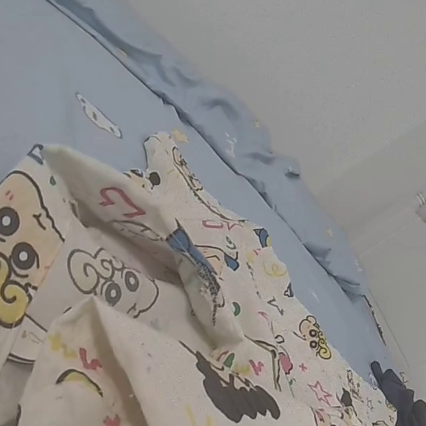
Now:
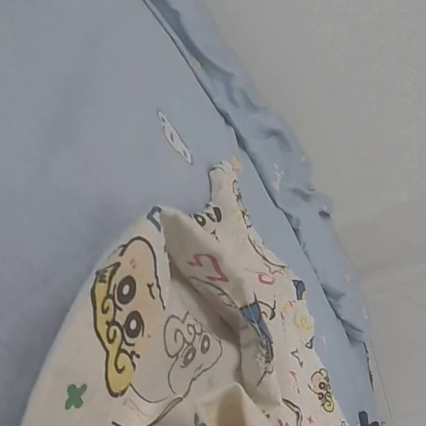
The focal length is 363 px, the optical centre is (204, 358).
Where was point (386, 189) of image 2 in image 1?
[355, 142]
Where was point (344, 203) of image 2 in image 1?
[316, 165]
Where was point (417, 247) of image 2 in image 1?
[399, 192]
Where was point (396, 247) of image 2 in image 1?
[378, 198]
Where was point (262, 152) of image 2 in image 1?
[209, 123]
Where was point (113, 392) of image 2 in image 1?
[4, 321]
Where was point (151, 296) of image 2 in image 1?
[41, 228]
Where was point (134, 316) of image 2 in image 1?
[23, 248]
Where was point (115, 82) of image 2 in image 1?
[22, 73]
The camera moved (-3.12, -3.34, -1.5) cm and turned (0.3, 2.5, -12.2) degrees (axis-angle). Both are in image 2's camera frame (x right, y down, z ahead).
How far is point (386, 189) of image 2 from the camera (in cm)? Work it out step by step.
Same point in image 1: (355, 142)
Lens distortion: too large to triangulate
Depth by eye ≈ 166.4 cm
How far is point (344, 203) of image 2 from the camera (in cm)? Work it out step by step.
Same point in image 1: (316, 165)
Lens distortion: too large to triangulate
Depth by eye ≈ 176.4 cm
